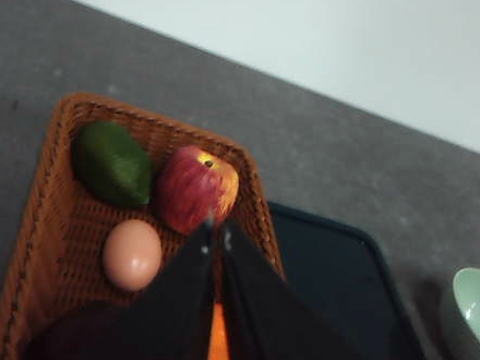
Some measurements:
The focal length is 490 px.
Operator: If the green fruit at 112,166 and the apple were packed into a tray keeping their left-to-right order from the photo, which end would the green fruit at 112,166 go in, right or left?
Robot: left
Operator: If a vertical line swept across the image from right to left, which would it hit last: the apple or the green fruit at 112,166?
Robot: the green fruit
